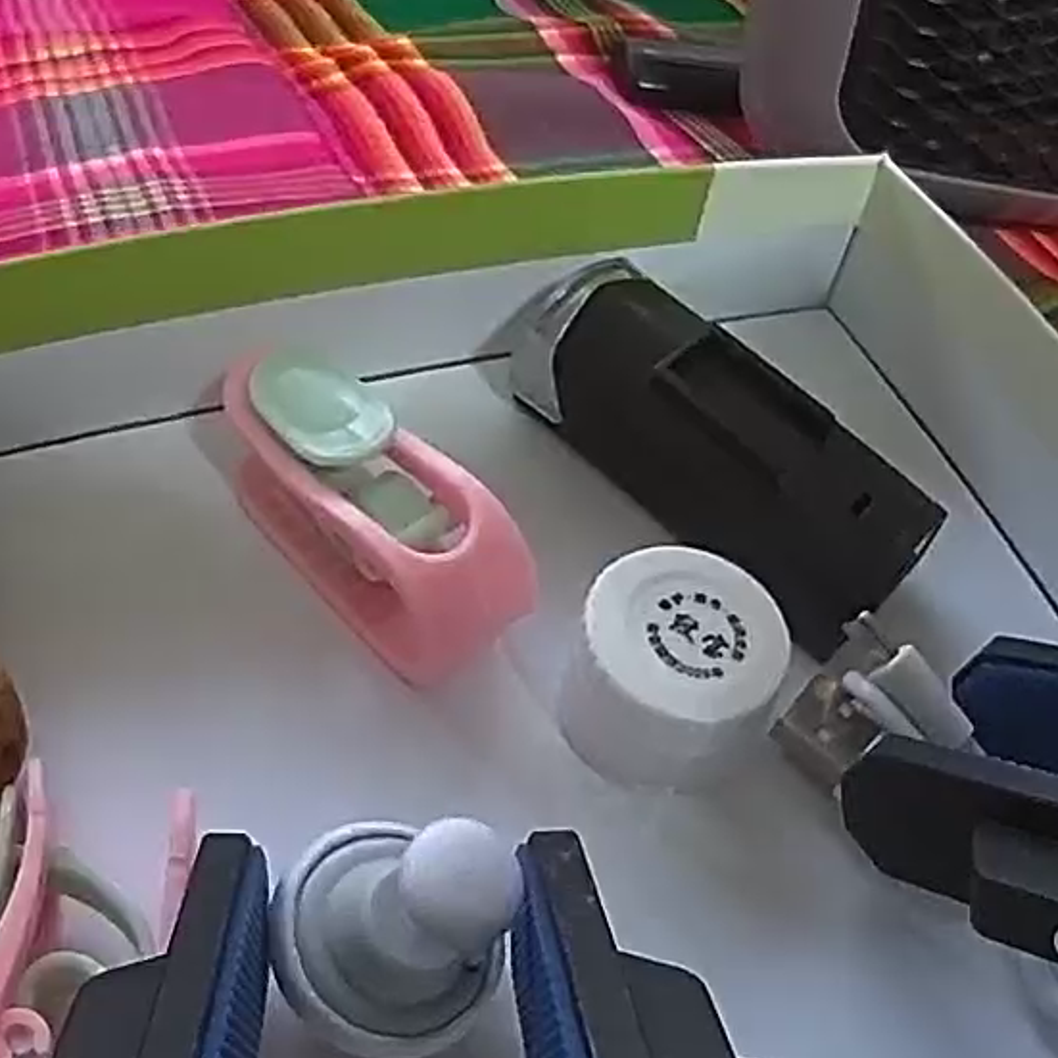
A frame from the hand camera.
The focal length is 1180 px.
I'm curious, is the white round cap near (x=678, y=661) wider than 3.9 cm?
no
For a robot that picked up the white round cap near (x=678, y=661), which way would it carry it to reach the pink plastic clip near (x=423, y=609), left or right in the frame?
left
